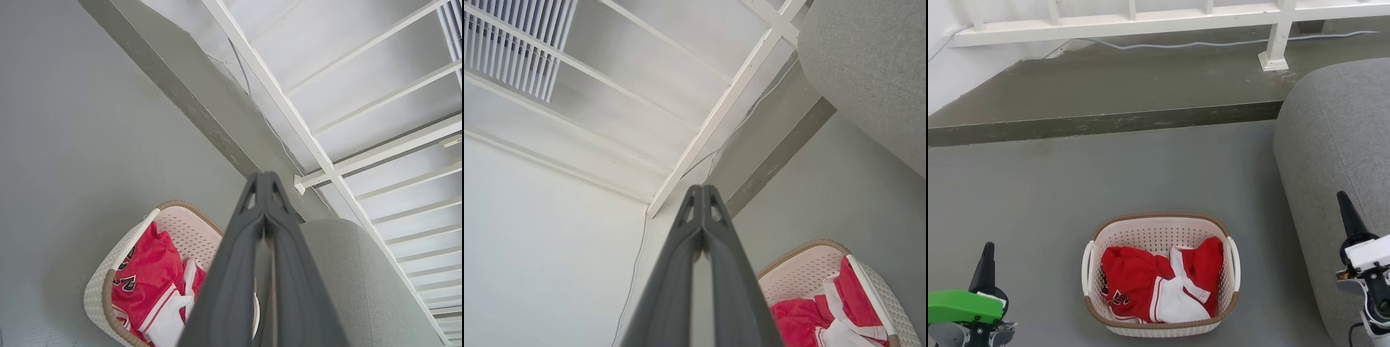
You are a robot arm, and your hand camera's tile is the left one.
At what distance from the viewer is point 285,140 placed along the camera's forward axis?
1117 millimetres

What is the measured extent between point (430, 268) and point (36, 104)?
179.7cm

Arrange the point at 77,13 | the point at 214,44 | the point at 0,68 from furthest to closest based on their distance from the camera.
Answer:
the point at 214,44 → the point at 77,13 → the point at 0,68

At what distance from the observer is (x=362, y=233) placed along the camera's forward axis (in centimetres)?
64.6

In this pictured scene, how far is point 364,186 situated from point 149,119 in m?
1.054

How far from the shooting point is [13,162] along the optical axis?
1.307 ft

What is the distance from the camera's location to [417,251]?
46.37 inches

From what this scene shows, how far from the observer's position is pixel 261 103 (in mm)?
1021

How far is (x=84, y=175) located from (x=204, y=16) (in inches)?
24.84

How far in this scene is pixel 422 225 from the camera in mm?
1090

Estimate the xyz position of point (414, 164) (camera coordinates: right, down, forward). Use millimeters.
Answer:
(840, -40, 986)

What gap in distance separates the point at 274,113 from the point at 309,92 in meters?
0.179

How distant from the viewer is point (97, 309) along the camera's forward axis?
0.329 metres

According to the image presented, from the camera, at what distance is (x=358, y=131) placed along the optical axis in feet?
3.320

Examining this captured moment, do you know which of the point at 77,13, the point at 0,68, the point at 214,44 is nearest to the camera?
the point at 0,68

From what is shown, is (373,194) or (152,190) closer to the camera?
(152,190)

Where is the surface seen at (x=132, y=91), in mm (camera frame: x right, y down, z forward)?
(-259, -217, 634)

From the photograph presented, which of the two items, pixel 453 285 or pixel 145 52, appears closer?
pixel 145 52

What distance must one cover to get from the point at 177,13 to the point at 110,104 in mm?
403

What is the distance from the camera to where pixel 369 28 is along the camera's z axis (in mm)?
765

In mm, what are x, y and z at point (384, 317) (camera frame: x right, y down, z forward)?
(339, 321, 485)

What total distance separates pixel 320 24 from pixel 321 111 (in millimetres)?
346
